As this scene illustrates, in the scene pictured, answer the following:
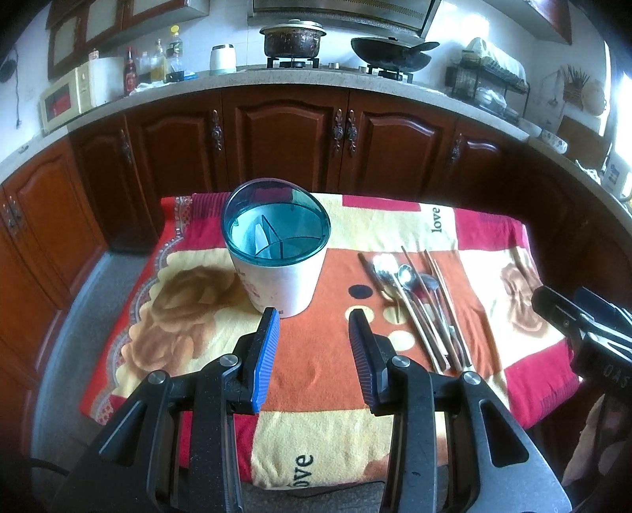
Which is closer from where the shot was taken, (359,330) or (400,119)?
(359,330)

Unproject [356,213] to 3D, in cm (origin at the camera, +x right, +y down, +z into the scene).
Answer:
(8.0, -8.2, 43.7)

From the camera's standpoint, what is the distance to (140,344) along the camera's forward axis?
0.258 m

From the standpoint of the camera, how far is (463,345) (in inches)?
10.65

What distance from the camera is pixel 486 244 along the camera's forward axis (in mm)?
437

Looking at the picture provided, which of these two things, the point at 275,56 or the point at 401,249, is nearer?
the point at 401,249

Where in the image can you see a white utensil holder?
(277, 252)

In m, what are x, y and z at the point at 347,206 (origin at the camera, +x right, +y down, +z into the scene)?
(0.066, -0.095, 0.438)

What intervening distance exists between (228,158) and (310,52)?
51.1cm

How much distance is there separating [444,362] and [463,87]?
138.4 cm

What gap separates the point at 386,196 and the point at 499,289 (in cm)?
59.3

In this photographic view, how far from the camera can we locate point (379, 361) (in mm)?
79

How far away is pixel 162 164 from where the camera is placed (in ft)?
2.436

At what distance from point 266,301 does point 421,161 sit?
772 mm

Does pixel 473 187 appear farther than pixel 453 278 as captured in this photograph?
Yes

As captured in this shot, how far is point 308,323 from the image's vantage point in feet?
1.022

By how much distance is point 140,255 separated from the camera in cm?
106.8

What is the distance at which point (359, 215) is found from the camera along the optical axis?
0.437 m
